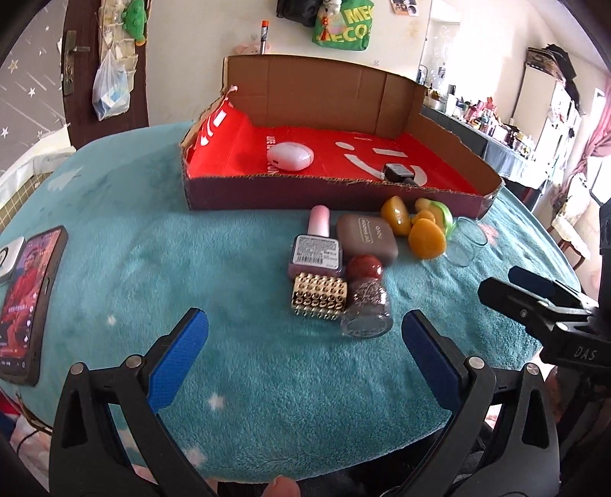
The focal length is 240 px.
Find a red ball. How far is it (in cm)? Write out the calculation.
Location: (364, 268)
Edges: (345, 269), (382, 266)
Span in pixels = √((382 - 345)² + (269 - 266)²) = 37 px
Real span ≈ 2.5 cm
Depth = focal length × real span / span in pixels = 240 × 2.5 / 37 = 16.2 cm
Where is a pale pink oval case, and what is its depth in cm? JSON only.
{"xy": [290, 156], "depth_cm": 24.6}
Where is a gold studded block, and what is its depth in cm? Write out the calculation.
Location: (319, 301)
Edges: (292, 292), (346, 300)
Span in pixels = √((346 - 292)² + (300 - 292)²) = 55 px
Real span ≈ 3.0 cm
Depth = focal length × real span / span in pixels = 240 × 3.0 / 55 = 13.1 cm
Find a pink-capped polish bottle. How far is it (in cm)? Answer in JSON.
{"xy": [316, 245], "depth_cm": 16.0}
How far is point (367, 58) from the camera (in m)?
1.087
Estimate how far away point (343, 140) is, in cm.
37.8
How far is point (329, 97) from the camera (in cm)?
35.8
